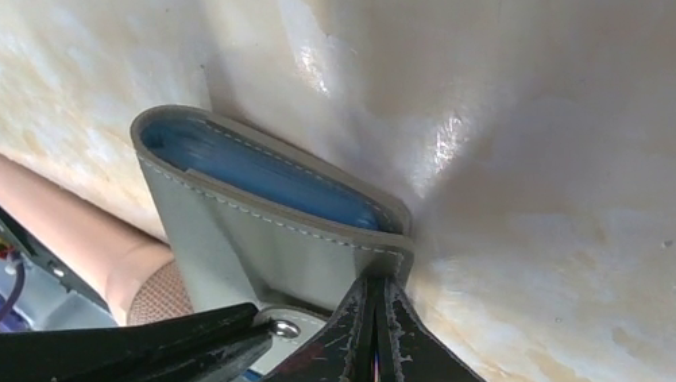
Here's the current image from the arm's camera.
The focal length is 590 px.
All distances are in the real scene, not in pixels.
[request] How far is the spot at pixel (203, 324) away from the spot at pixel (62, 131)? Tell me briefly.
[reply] Close to 132 millimeters.
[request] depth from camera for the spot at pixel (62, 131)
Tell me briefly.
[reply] 244 millimeters from the camera.
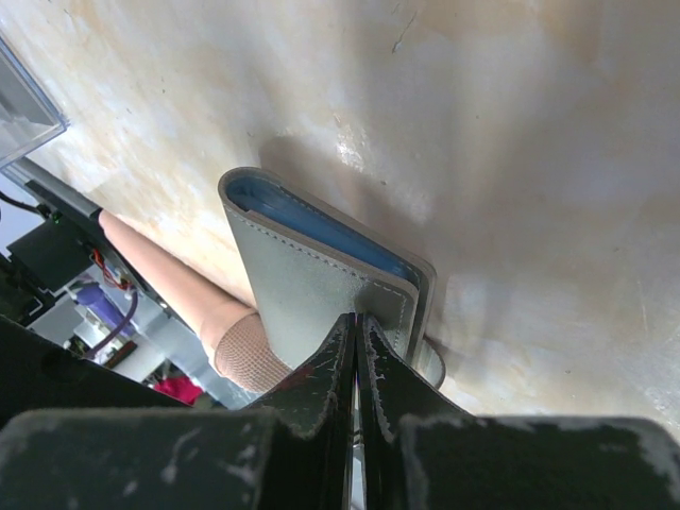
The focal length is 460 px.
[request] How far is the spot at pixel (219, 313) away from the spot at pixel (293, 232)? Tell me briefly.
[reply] Close to 169 millimeters.
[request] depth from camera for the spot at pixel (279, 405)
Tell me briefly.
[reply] 78 millimeters from the camera.
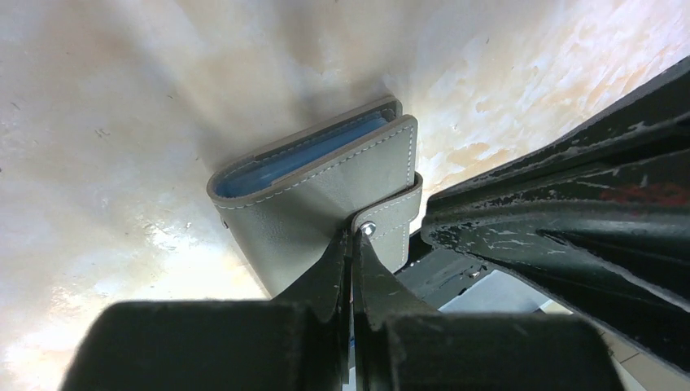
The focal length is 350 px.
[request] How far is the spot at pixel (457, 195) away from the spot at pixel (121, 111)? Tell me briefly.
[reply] Close to 92 millimeters.
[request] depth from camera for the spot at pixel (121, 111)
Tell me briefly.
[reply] 90 millimeters from the camera.
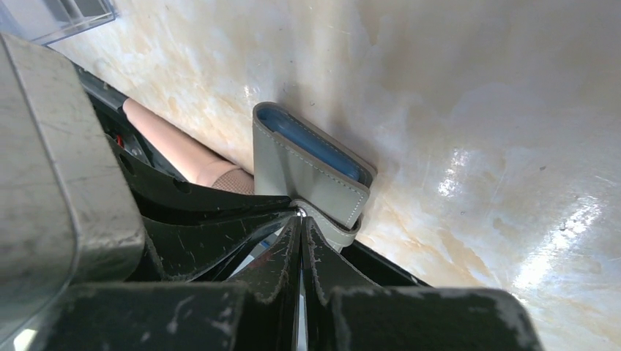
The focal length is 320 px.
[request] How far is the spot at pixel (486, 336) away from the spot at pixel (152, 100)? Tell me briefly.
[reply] Close to 336 millimeters.
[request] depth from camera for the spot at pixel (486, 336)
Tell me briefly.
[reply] 30 millimeters from the camera.
